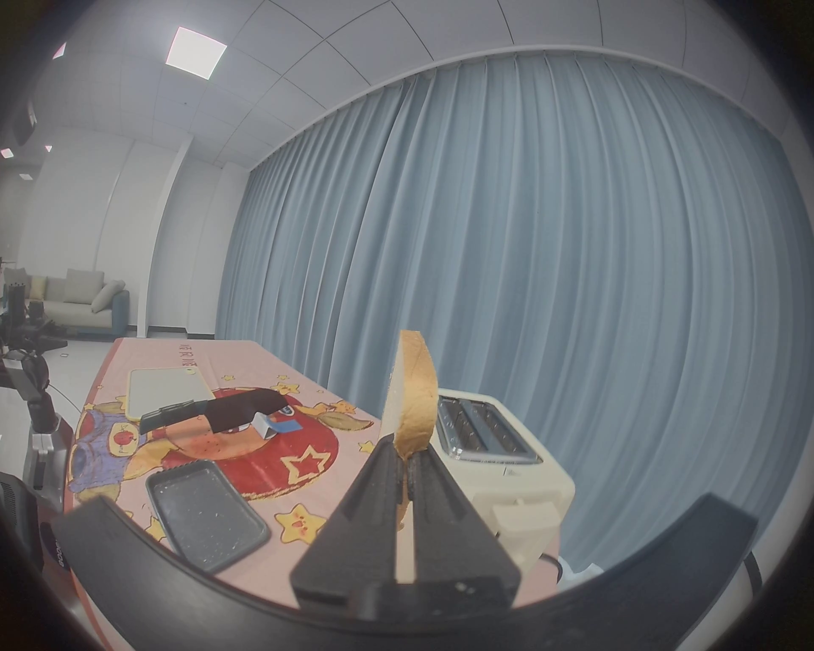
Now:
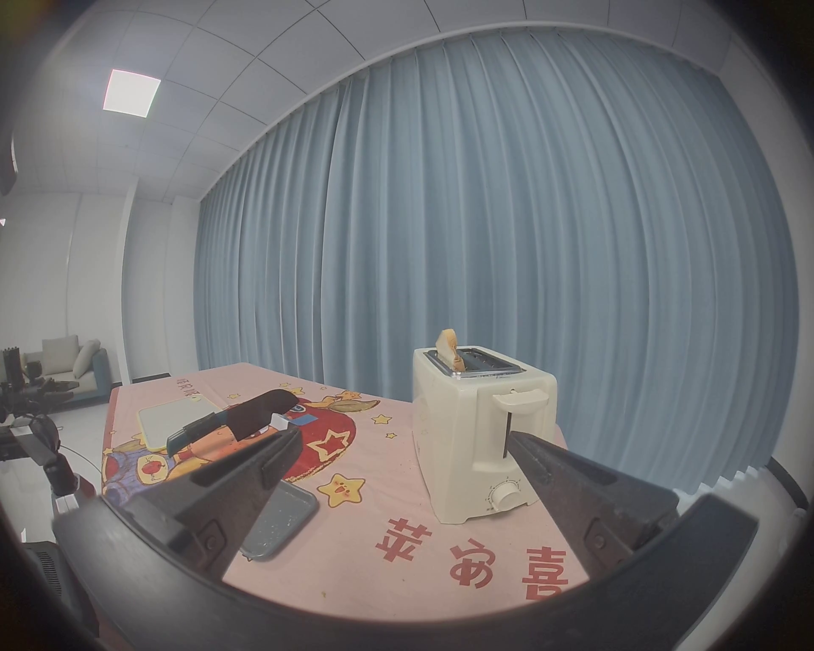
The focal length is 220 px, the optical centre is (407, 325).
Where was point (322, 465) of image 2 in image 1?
[289, 489]
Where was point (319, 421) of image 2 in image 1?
[302, 433]
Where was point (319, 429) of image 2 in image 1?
[299, 443]
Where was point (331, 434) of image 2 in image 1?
[310, 452]
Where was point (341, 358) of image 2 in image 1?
[351, 357]
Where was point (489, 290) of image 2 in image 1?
[519, 325]
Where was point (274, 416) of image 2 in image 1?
[257, 415]
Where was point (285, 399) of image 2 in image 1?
[274, 400]
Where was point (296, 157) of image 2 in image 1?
[348, 145]
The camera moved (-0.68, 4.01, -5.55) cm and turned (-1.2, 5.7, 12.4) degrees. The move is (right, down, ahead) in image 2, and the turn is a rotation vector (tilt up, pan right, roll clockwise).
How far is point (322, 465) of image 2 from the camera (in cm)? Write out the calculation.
Same point in image 1: (289, 489)
Lens distortion: too large to triangulate
Depth by eye ≈ 27.5 cm
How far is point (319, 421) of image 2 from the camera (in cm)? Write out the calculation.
Same point in image 1: (302, 433)
Lens distortion: too large to triangulate
Depth by eye ≈ 40.4 cm
